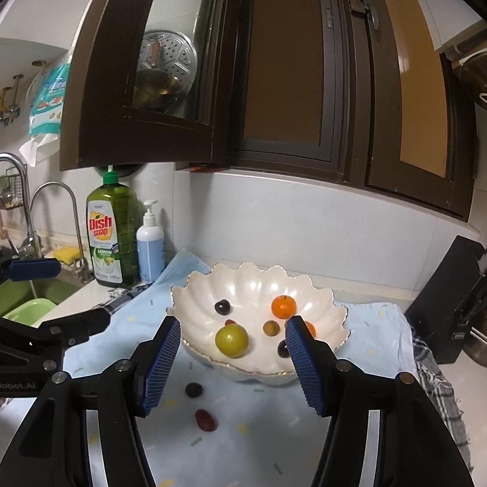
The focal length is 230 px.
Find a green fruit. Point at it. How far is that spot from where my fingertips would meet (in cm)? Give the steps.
Where the fingertips would meet: pixel (235, 321), depth ≈ 12.9 cm
Green fruit: pixel (231, 340), depth ≈ 29.9 cm
Ahead = object depth − fingertip depth = 29.9 − 12.9 = 17.0 cm
Right of the fingertips ≈ -0.3 cm
Down from the fingertips ≈ 7.5 cm
Distance = √(ahead² + right² + down²) = √(17.0² + (-0.3)² + 7.5²) = 18.6 cm
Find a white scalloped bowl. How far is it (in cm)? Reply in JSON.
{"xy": [191, 299], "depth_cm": 39.3}
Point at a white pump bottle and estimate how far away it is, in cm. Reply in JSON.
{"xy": [150, 244], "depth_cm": 44.9}
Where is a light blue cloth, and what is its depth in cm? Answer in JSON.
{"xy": [248, 430], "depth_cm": 21.1}
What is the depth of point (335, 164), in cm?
50.2
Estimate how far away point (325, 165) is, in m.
0.51
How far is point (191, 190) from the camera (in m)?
0.46
